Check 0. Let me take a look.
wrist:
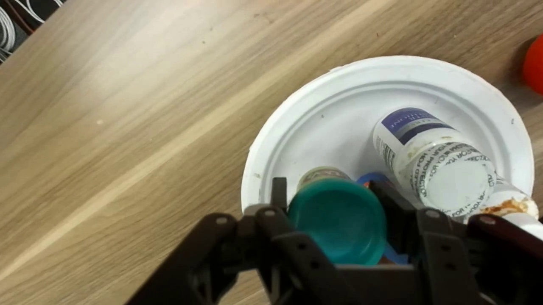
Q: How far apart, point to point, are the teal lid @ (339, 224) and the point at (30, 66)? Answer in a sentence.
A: Measured point to point, the teal lid @ (339, 224) and the point at (30, 66) are 25.0cm apart.
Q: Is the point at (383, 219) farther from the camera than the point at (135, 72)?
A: no
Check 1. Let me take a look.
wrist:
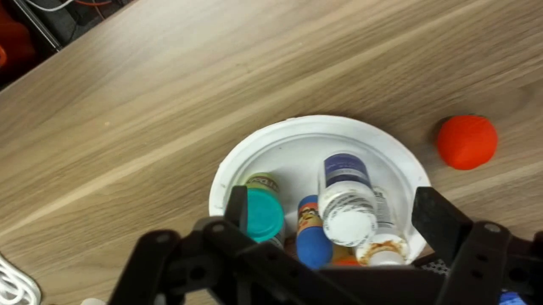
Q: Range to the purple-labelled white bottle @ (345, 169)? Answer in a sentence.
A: The image puts the purple-labelled white bottle @ (345, 169) at a depth of 26.0cm.
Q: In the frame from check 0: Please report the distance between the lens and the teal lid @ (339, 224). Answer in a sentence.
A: The camera sees the teal lid @ (339, 224) at a depth of 15.4cm.
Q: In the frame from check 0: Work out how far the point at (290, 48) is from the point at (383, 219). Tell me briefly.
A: Straight-line distance, the point at (290, 48) to the point at (383, 219): 13.6cm.
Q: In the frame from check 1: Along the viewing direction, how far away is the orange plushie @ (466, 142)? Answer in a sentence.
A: Measured from the camera, the orange plushie @ (466, 142) is 24.2cm away.
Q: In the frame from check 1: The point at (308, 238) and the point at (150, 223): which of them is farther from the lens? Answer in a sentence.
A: Looking at the point at (308, 238) and the point at (150, 223), the one further back is the point at (150, 223).
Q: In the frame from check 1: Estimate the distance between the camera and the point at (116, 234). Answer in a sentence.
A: The distance from the camera to the point at (116, 234) is 37.0cm.
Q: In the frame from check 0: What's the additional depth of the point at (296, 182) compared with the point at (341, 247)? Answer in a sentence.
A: Relative to the point at (341, 247), the point at (296, 182) is further back by 10.2cm.
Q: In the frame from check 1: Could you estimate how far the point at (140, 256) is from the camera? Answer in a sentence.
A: The z-distance from the camera to the point at (140, 256) is 9.7cm.
